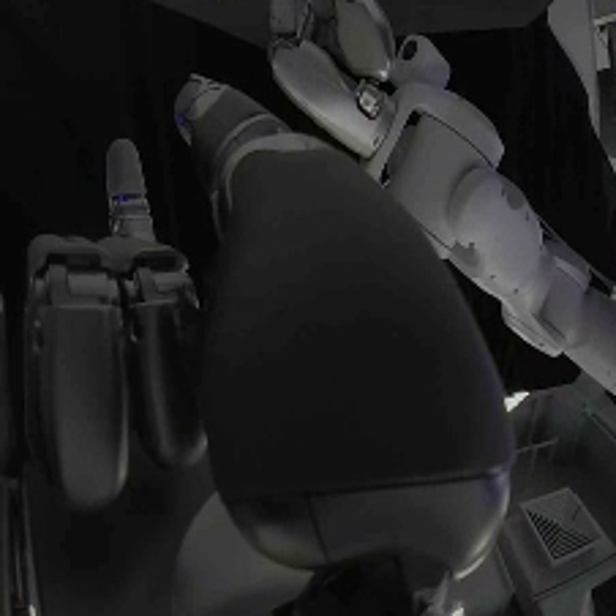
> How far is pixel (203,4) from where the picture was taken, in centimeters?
Estimated at 41.5 centimeters.
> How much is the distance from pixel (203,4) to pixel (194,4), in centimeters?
roughly 1.2 centimeters
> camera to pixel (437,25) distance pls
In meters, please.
The depth is 0.603 meters.
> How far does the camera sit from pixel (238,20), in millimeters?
499 millimeters from the camera.
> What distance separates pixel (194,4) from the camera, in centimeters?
It's 40.9 centimeters away.
